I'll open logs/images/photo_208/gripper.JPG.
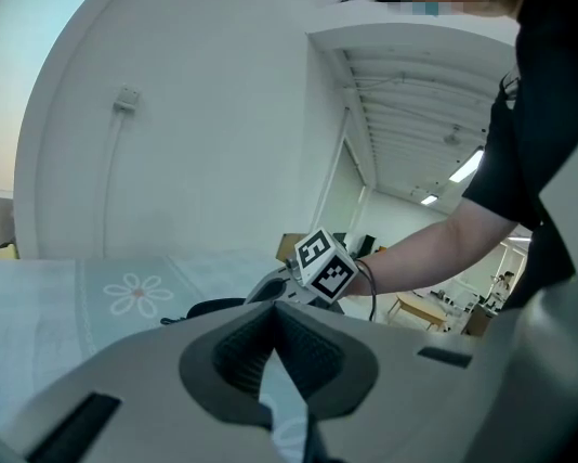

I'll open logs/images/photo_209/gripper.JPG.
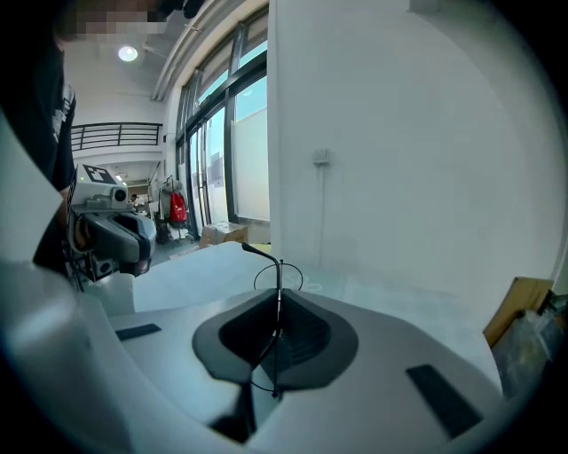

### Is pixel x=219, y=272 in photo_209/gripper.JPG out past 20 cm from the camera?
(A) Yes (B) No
(A) Yes

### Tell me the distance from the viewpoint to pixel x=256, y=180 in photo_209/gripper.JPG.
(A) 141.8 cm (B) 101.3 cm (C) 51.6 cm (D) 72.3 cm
(A) 141.8 cm

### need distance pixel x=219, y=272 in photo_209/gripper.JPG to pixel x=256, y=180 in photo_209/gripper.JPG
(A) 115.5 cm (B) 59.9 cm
(A) 115.5 cm

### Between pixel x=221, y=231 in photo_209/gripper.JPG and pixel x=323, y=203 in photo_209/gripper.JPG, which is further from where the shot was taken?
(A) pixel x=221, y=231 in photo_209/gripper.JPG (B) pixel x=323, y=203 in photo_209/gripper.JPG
(A) pixel x=221, y=231 in photo_209/gripper.JPG

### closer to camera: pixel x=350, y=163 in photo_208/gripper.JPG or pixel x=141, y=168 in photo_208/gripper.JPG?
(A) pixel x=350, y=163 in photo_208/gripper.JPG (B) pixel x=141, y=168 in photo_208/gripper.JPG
(B) pixel x=141, y=168 in photo_208/gripper.JPG

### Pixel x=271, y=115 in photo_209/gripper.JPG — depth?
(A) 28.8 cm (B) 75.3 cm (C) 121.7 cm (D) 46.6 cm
(B) 75.3 cm

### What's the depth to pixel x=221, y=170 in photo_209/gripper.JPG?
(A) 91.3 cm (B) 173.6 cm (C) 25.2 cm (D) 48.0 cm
(B) 173.6 cm

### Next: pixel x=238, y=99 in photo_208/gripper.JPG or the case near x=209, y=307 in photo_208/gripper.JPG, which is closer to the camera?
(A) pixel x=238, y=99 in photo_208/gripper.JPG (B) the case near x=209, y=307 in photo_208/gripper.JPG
(B) the case near x=209, y=307 in photo_208/gripper.JPG

